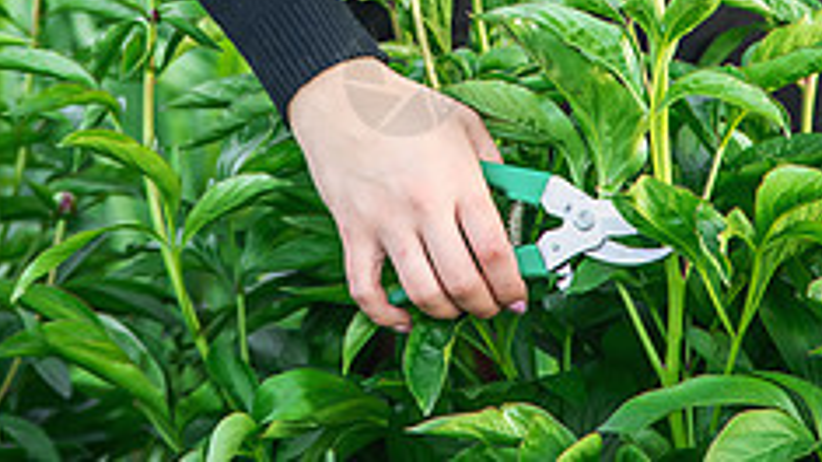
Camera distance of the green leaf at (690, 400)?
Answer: 159.8 cm
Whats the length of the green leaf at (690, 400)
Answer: 11.0 cm
